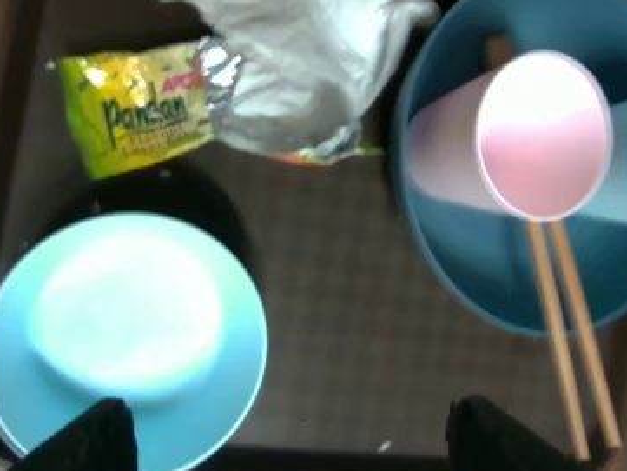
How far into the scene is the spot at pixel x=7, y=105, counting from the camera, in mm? 259 mm
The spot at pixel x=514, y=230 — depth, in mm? 360 mm
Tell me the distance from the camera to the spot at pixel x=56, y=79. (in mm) 265 mm
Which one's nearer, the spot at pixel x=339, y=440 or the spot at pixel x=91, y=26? The spot at pixel x=91, y=26
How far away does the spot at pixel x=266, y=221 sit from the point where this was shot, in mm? 306 mm
